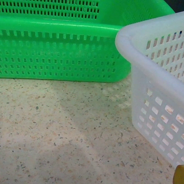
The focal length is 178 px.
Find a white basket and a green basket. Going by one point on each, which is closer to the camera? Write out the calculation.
White basket: pixel (165, 114), depth ≈ 14.3 cm
Green basket: pixel (28, 50), depth ≈ 19.7 cm
Depths: 14.3 < 19.7
Answer: white basket
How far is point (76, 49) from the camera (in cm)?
19.7
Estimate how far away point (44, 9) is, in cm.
36.8
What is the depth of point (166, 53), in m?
0.193
